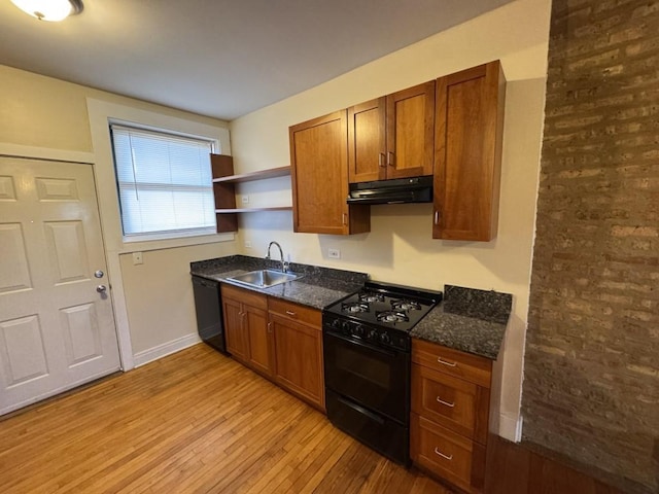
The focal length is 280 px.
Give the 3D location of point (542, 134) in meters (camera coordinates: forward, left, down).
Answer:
(1.54, -1.18, -0.63)

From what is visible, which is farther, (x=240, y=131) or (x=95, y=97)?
(x=240, y=131)

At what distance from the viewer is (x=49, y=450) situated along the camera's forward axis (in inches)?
73.5

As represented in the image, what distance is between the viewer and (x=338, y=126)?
199 cm

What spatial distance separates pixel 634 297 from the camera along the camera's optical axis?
1.42m

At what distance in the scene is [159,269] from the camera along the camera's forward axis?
291 cm

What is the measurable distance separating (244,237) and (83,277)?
1579mm

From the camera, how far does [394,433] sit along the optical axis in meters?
1.65

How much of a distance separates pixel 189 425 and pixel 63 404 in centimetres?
119

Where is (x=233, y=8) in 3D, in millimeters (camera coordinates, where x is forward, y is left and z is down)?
(1492, 518, -1282)

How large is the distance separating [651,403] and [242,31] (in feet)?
10.0

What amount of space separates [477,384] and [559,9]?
6.46 ft

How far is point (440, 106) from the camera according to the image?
155cm

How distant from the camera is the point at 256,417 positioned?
212cm

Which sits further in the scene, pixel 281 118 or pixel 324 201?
pixel 281 118

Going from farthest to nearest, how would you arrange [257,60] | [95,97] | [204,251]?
[204,251], [95,97], [257,60]

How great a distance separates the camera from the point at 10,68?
6.67 ft

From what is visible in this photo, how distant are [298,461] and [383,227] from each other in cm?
170

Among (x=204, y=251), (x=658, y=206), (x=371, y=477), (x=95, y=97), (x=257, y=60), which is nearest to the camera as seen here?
(x=658, y=206)

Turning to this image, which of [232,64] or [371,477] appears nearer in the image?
[371,477]

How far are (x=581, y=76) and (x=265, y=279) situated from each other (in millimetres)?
2911

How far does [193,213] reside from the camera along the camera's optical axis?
3.24 m

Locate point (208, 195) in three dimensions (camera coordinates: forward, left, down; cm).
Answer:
(337, 147, -63)
